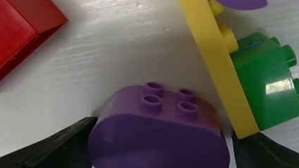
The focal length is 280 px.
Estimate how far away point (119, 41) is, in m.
0.134
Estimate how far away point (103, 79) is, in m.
0.142
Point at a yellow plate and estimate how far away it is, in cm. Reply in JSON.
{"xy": [196, 14], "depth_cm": 10.0}
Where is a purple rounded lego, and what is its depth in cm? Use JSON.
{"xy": [159, 149], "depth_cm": 12.0}
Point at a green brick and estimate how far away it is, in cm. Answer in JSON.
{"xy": [267, 81], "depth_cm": 11.1}
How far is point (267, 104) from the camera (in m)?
0.114
